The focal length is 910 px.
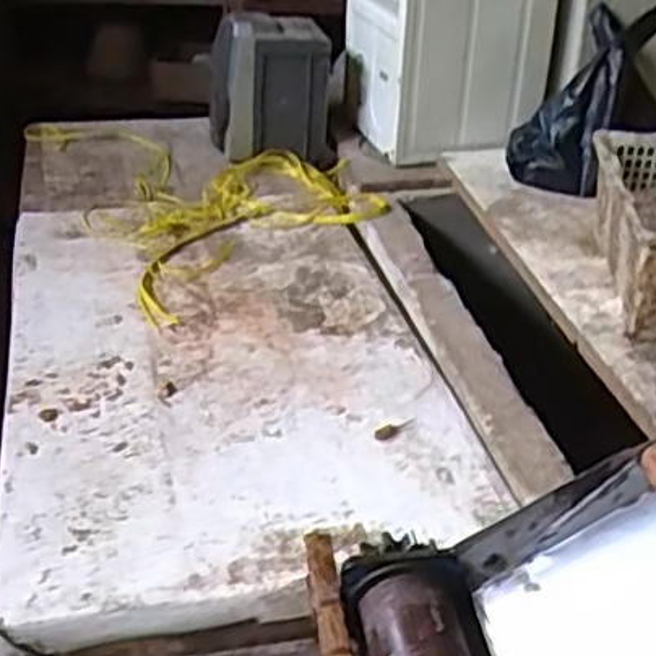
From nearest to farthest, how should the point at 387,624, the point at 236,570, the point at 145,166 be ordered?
the point at 387,624, the point at 236,570, the point at 145,166

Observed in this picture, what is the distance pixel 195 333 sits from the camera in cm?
125.8

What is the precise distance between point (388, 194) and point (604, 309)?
50.8 cm

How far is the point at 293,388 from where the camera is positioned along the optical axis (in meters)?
1.15

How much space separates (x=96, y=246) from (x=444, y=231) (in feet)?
1.94

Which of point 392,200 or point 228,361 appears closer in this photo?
point 228,361

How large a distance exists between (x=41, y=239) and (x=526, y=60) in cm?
91.6

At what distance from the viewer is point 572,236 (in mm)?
1465

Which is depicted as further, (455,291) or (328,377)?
(455,291)

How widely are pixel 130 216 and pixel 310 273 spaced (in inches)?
14.04

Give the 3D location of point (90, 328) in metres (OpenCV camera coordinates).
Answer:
(-0.326, 0.001, 1.239)

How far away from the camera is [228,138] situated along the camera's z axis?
1.76 meters

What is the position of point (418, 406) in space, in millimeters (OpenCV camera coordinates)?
(111, 97, 1137)

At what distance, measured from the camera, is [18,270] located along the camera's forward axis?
4.472 ft

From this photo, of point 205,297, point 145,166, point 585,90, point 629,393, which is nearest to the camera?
point 629,393

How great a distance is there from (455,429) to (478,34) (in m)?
0.82

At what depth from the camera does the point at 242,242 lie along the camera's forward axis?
1.48 metres

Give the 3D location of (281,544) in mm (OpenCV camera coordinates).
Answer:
(-47, 218, 927)

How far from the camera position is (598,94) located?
1.51 m

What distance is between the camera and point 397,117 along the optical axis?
167.6 cm

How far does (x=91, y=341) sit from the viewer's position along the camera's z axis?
121.1 cm

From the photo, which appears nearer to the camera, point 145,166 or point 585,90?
point 585,90

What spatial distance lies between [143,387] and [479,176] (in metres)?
0.80
